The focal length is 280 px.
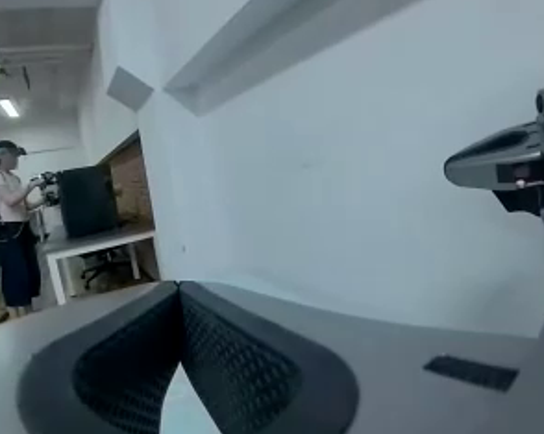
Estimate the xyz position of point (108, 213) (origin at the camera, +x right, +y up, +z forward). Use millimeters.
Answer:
(-1125, -16, 1750)

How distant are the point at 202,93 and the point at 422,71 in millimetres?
898

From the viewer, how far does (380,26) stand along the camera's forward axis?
53.3 cm

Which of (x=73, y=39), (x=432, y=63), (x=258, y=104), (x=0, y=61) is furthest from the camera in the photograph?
(x=73, y=39)

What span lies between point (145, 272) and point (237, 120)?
7.592 feet

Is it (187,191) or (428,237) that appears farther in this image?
(187,191)

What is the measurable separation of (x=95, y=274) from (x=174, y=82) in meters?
2.704

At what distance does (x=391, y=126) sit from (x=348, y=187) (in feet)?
0.633

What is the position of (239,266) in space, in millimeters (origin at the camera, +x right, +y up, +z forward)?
(-138, -226, 1283)

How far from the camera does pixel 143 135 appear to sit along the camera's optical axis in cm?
134.1

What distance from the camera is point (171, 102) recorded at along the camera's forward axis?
3.633 ft

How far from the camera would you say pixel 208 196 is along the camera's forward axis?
1253 mm

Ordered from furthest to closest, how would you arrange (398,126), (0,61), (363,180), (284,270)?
(0,61) > (284,270) > (363,180) > (398,126)

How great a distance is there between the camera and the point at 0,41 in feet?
6.242

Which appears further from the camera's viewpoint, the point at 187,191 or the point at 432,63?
the point at 187,191

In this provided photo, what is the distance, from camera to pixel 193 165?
1.198 meters

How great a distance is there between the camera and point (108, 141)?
8.185 ft

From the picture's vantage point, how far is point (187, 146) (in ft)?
3.853

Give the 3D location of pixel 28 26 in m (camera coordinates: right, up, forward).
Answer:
(-2.721, 2.149, 1.901)

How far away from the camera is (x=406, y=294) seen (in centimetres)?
70.7

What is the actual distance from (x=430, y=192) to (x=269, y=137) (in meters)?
0.509

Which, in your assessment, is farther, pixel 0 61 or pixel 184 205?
pixel 0 61

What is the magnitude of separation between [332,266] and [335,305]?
0.129 metres
